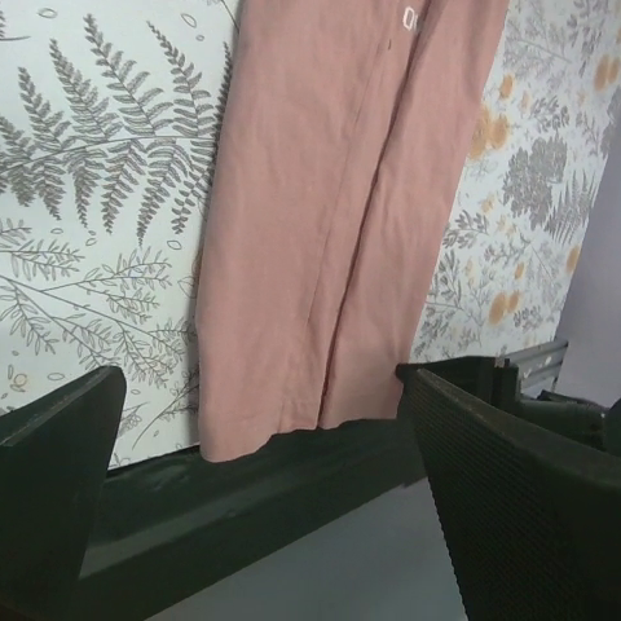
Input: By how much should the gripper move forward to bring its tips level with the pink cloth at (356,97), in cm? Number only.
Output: 23.1
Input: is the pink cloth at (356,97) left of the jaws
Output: No.
